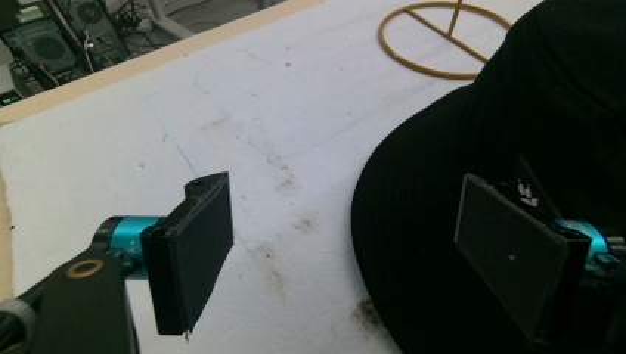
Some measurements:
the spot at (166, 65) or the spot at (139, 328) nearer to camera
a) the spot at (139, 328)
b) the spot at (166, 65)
a) the spot at (139, 328)
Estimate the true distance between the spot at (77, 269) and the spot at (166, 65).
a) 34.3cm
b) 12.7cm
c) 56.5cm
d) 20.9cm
a) 34.3cm
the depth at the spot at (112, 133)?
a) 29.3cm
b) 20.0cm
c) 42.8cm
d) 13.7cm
a) 29.3cm
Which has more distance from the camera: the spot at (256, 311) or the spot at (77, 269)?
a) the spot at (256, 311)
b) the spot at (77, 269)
a) the spot at (256, 311)
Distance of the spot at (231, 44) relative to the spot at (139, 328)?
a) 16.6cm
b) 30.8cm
b) 30.8cm
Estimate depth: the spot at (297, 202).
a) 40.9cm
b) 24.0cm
b) 24.0cm
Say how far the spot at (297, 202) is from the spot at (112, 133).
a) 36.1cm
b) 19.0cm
b) 19.0cm
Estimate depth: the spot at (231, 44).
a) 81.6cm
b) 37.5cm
b) 37.5cm
